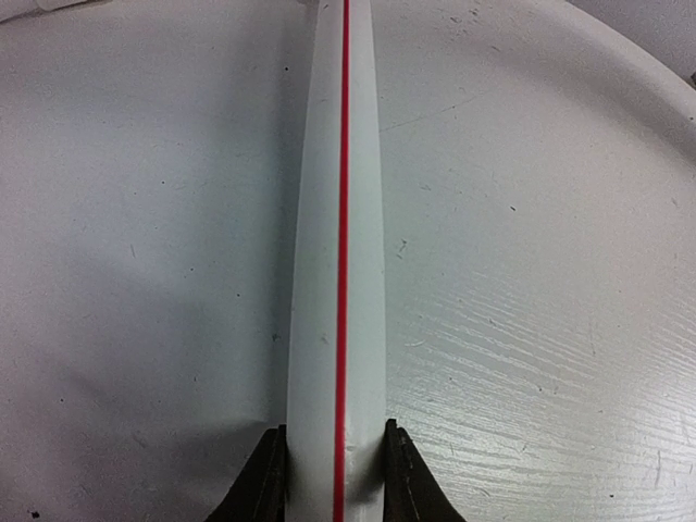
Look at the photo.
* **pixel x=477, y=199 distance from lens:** 14.0 cm
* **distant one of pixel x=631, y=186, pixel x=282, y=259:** pixel x=631, y=186
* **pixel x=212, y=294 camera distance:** 11.4 cm
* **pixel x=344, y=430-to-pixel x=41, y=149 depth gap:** 4.9 cm
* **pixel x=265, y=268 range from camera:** 11.9 cm
